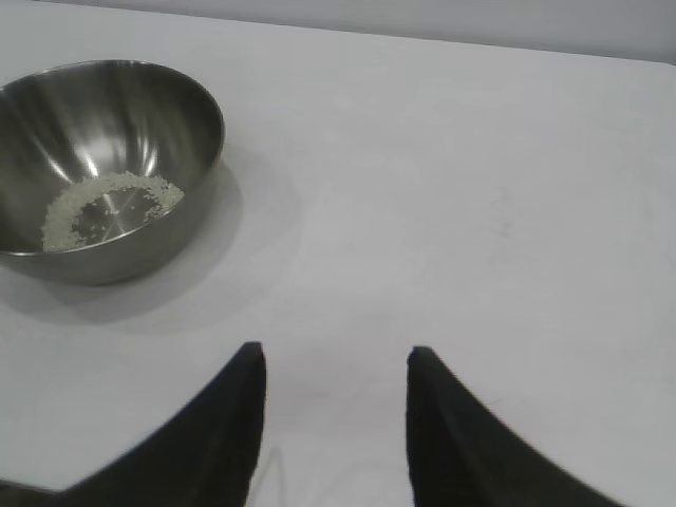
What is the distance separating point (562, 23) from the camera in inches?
24.05

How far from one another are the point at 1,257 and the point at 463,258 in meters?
0.294

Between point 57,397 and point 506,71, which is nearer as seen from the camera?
point 57,397

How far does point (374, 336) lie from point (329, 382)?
1.74 inches

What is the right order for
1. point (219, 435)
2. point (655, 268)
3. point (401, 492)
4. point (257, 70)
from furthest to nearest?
point (257, 70)
point (655, 268)
point (401, 492)
point (219, 435)

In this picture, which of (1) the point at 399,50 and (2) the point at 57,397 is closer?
(2) the point at 57,397

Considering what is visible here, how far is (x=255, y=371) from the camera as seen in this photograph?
105 mm

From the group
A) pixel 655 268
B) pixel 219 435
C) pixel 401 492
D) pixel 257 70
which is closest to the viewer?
pixel 219 435

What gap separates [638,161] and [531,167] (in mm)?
95

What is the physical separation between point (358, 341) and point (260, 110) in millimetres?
264

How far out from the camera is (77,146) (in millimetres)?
430

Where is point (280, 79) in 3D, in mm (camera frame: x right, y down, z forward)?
(-62, -164, 548)

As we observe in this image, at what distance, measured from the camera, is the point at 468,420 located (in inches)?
3.53

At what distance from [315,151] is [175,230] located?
173 mm

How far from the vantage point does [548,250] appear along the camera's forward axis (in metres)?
0.407

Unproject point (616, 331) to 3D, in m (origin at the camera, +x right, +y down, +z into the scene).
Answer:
(0.182, 0.059, 0.362)

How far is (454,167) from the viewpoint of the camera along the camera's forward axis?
1.528 ft

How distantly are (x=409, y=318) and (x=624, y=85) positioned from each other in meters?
0.368

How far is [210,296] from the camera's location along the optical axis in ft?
1.228

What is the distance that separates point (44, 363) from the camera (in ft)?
1.113

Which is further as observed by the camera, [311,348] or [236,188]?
[236,188]

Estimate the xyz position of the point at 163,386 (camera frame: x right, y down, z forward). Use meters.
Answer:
(-0.108, 0.088, 0.331)

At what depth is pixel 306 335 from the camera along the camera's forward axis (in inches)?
14.01
